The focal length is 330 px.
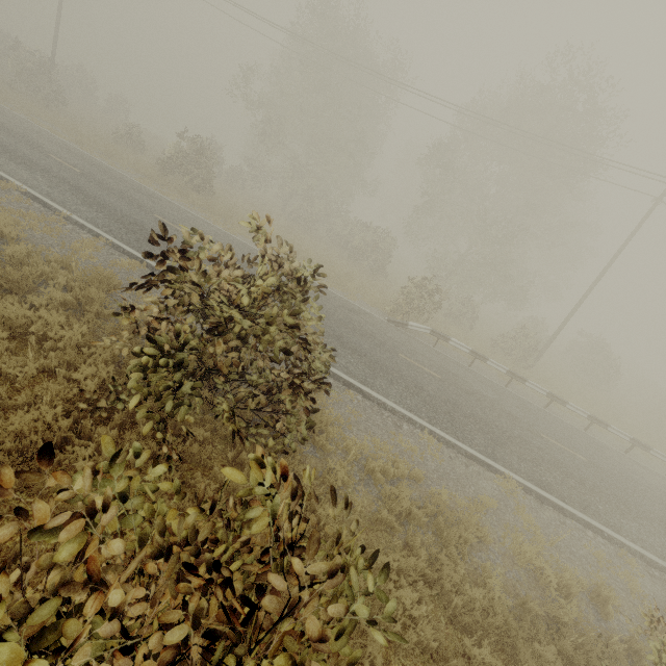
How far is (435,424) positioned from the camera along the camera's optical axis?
9516mm

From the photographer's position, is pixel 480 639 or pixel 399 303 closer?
pixel 480 639

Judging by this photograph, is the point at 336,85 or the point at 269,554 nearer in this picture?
the point at 269,554

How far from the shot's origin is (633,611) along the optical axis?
682 cm

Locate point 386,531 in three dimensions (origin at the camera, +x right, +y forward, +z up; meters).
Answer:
(0.96, 5.95, -3.54)

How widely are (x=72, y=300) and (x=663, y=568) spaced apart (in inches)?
610

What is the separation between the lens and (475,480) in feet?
27.3

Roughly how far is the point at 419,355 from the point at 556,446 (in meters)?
5.65

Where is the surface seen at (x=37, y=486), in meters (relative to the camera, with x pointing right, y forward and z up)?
(-3.53, 3.99, -1.84)

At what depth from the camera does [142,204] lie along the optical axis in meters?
14.5

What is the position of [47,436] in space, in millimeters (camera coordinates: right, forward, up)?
(-3817, 4449, -1383)

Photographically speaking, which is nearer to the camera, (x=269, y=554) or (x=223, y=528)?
(x=269, y=554)

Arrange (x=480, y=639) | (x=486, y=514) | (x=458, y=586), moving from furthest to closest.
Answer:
(x=486, y=514) → (x=458, y=586) → (x=480, y=639)

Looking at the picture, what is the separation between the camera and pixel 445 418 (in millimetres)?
10000

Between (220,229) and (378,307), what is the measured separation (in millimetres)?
9248

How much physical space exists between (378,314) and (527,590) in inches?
492

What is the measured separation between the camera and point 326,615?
160 centimetres

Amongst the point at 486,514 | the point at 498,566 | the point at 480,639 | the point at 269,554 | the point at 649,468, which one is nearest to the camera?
the point at 269,554

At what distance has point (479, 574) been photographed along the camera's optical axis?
596 cm

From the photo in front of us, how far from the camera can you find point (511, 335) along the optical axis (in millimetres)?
20672

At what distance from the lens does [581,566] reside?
729 centimetres
